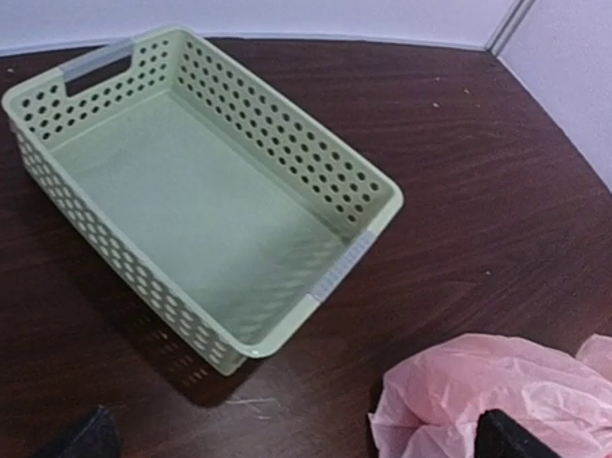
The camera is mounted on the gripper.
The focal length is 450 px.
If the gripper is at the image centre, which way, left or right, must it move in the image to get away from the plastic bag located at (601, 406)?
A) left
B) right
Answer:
A
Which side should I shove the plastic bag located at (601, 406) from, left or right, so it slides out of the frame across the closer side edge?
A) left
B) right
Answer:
A
